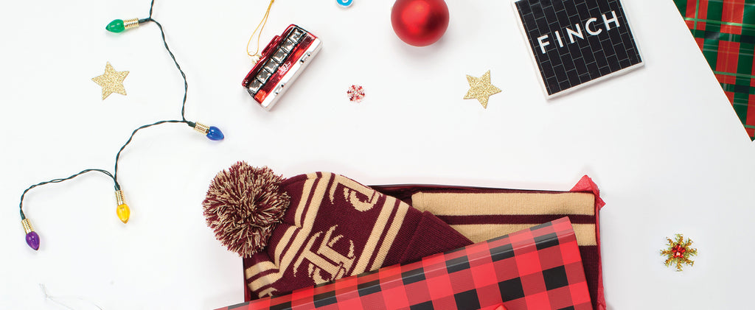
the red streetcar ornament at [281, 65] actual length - 9.3 cm.
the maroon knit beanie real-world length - 26.8 cm.
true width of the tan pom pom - 8.4 cm.
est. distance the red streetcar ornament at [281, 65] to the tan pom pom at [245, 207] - 16.5 cm.
